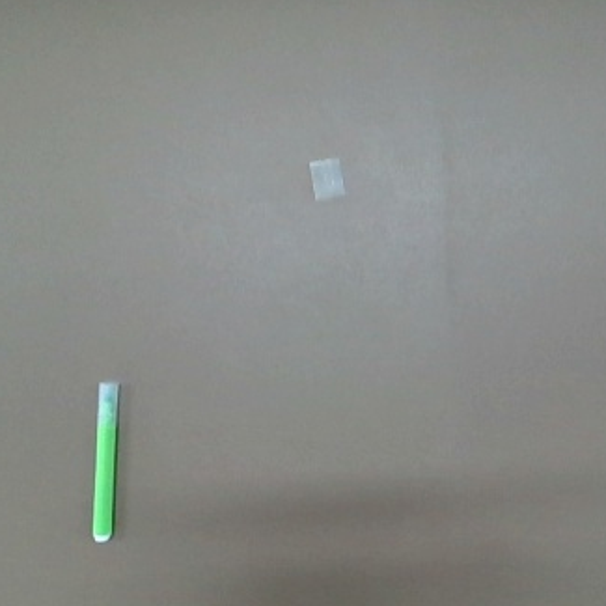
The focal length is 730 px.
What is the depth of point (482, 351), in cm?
57.6
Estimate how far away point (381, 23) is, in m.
0.553
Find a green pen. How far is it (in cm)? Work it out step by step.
Pixel: (109, 390)
Edge pixels: (102, 541), (109, 383)
Span in the image = √((109 - 102)² + (541 - 383)²) = 158 px
Physical span ≈ 13.2 cm
Distance = focal length · physical span / span in the image = 730 · 13.2 / 158 = 61.0 cm
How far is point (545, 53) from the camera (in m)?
0.550
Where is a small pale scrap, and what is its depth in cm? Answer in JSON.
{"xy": [325, 170], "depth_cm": 56.7}
